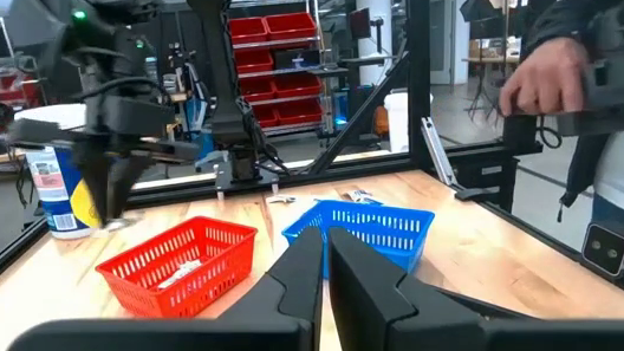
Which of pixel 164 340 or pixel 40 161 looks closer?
pixel 164 340

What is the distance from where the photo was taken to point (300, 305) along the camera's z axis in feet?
0.205

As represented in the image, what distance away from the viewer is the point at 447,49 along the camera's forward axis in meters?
3.616

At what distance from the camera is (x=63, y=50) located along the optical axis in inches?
12.99

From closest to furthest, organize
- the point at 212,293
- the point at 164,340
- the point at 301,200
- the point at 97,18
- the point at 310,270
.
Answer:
1. the point at 164,340
2. the point at 310,270
3. the point at 97,18
4. the point at 212,293
5. the point at 301,200

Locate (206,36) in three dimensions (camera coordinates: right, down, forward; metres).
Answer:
(-0.180, -0.237, 0.643)

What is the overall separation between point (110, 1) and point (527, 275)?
1.706 ft

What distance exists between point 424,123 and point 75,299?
26.30 inches

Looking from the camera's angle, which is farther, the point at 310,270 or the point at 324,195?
the point at 324,195

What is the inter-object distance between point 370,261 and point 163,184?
2.583 feet

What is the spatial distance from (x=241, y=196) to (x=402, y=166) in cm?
34.3

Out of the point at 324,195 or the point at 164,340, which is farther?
the point at 324,195

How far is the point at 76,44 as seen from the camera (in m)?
0.340

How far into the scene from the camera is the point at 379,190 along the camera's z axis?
0.716 meters

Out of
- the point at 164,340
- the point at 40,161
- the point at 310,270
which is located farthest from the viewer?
the point at 40,161

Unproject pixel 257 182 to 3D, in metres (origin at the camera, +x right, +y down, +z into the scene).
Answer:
(-0.112, 0.014, 0.767)

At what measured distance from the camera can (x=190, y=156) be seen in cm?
41.9

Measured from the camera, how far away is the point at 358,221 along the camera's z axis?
50.2 centimetres

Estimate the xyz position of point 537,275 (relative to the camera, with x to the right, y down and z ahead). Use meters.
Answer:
(0.245, 0.110, 0.427)

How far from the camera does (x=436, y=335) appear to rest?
0.153 ft

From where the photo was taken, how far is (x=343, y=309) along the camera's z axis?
0.287 ft

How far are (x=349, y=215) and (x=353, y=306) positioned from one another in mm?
432

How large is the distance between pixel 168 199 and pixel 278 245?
33.0 centimetres
